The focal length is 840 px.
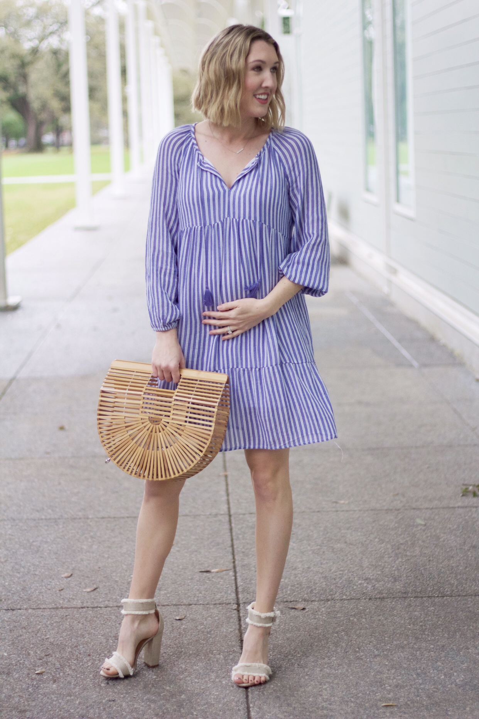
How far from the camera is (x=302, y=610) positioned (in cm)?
288

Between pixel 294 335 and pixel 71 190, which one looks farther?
pixel 71 190

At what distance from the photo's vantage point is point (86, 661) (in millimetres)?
2588

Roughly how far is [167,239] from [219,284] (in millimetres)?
202

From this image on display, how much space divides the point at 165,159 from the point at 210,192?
0.59 ft

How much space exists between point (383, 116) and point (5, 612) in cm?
723

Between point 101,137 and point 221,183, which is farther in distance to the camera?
point 101,137

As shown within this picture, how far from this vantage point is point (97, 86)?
54281 mm

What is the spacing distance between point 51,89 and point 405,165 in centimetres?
5043

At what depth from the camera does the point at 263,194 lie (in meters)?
2.34

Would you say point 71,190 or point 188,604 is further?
point 71,190

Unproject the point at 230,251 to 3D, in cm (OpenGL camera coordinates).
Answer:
(-3, 31, -237)

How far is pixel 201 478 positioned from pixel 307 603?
1.39 m

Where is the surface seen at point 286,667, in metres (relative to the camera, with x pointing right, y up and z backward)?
(0.14, -0.94, -2.55)

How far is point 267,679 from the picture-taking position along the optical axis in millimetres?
2461

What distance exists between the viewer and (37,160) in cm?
5400

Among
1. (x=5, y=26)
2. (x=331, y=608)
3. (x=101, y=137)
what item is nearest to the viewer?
(x=331, y=608)

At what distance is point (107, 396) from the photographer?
238cm

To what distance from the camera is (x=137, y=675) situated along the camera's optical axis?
252cm

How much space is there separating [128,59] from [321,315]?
19.6m

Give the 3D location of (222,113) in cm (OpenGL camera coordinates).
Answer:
(-5, 69, -234)

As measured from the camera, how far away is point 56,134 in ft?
196

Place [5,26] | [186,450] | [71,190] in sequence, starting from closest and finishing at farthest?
[186,450], [71,190], [5,26]
